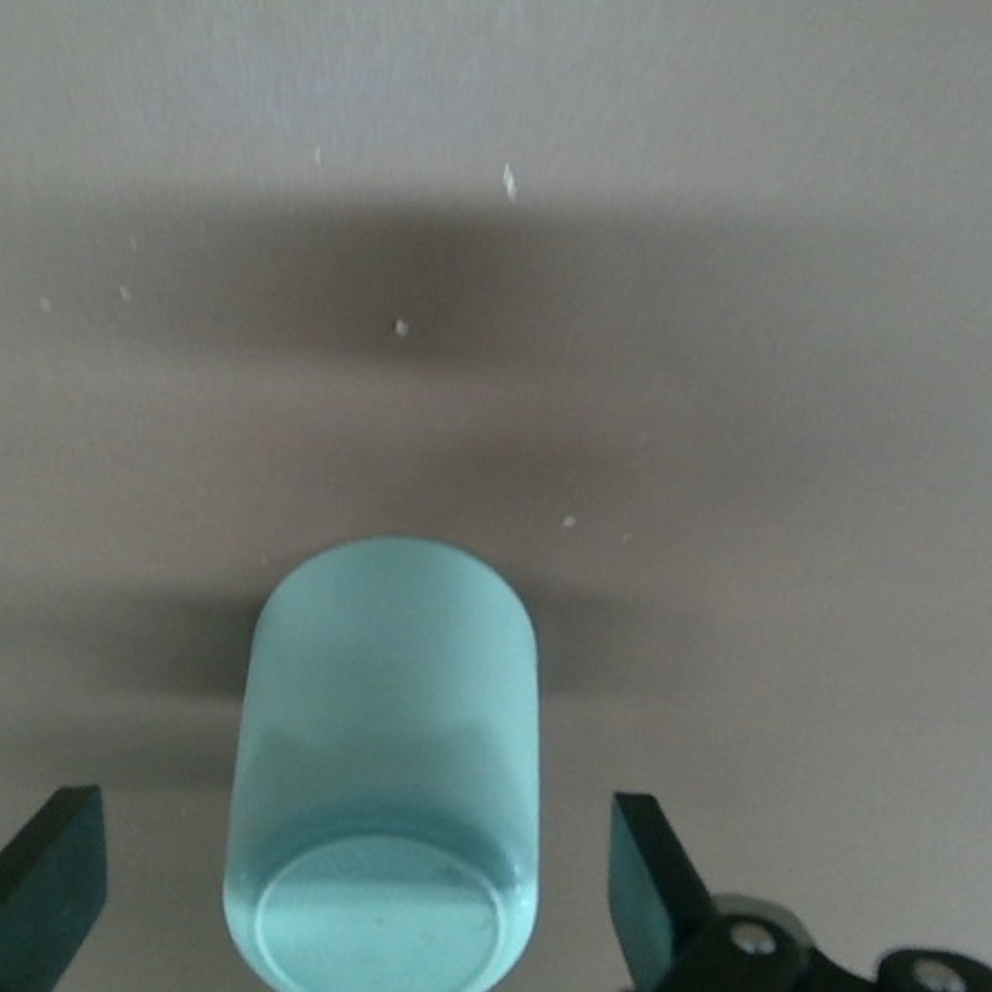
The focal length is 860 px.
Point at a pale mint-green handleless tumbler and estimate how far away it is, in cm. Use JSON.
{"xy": [385, 808], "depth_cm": 14.1}
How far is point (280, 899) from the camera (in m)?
0.14
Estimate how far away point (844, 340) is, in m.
0.19
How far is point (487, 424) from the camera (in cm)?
20.1
